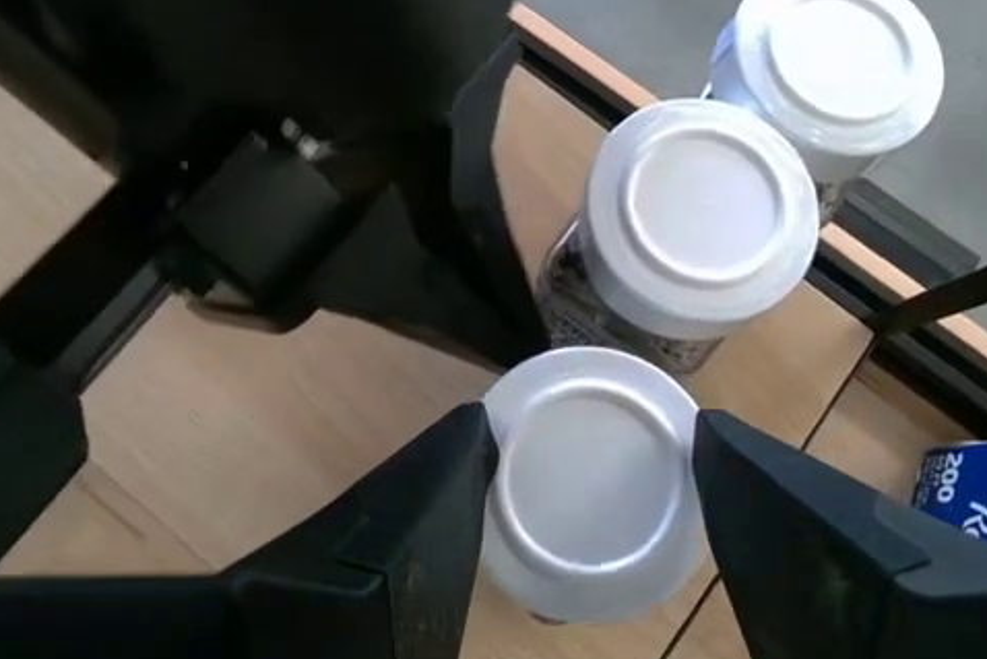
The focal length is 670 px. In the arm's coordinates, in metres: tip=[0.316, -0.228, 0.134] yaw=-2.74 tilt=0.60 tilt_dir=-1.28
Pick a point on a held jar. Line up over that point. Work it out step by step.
Held jar: at (593, 478)
Spot straight below the gripper: (594, 435)
Error right in the picture ≈ -0.001 m
Error up in the picture ≈ -0.006 m
Picture right, in the arm's axes = (cos(yaw), sin(yaw)) = (cos(-2.74), sin(-2.74)) = (-0.920, -0.391)
Picture up, in the arm's axes = (-sin(yaw), cos(yaw)) = (0.391, -0.920)
Move = error right × picture right + error up × picture up = -0.001 × (-0.920, -0.391) + (-0.006) × (0.391, -0.920) = (-0.001, 0.006) m
Goal = tip + move = (0.316, -0.228) + (-0.001, 0.006) = (0.315, -0.222) m
Distance to move = √((-0.001)² + 0.006²) = 0.006 m
Lined up before the move (within 0.02 m)? 0.006 < 0.02, so yes
